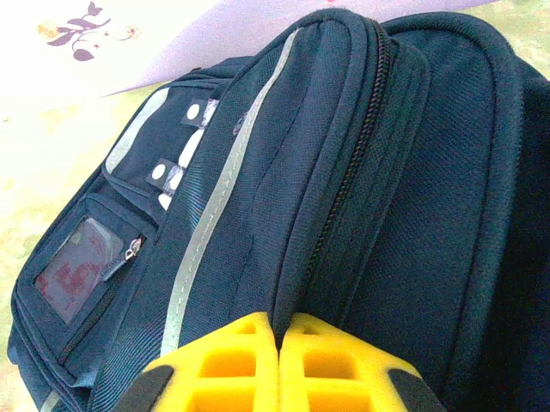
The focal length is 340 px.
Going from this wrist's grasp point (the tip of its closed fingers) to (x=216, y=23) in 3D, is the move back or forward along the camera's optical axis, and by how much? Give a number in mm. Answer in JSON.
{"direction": "forward", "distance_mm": 332}

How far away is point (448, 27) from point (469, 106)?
0.117 feet

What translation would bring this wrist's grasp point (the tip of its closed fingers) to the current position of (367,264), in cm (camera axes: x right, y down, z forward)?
(2.6, -1.3, 0.2)

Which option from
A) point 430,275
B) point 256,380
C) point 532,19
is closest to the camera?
point 256,380

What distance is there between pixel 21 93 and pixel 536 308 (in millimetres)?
584

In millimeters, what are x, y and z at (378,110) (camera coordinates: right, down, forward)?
(30, -27, 97)

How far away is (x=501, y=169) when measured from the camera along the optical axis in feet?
0.297

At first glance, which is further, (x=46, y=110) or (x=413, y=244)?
(x=46, y=110)

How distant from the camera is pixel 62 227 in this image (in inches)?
12.53

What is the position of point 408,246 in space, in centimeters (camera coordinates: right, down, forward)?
(3.8, 1.2, 9.6)

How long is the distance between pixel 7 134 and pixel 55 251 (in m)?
0.290

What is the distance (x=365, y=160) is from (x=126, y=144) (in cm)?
30.4

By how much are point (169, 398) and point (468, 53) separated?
128 mm

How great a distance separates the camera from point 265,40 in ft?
1.508

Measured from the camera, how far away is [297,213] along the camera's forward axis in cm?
9.0

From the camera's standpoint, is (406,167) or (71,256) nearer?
(406,167)

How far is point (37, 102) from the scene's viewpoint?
473 mm

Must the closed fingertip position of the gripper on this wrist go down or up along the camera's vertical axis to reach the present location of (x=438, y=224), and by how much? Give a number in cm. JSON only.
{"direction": "up", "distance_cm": 2.4}

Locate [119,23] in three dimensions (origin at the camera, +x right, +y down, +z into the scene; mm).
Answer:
(-187, -220, 403)

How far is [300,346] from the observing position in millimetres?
71

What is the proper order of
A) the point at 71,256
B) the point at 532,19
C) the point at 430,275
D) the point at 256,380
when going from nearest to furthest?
the point at 256,380
the point at 430,275
the point at 71,256
the point at 532,19

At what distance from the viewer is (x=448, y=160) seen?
101mm

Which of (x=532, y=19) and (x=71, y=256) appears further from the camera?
(x=532, y=19)

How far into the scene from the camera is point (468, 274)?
8.9cm

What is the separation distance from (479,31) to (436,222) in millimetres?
66

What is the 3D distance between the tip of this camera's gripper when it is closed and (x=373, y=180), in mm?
46

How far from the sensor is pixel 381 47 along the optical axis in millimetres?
100
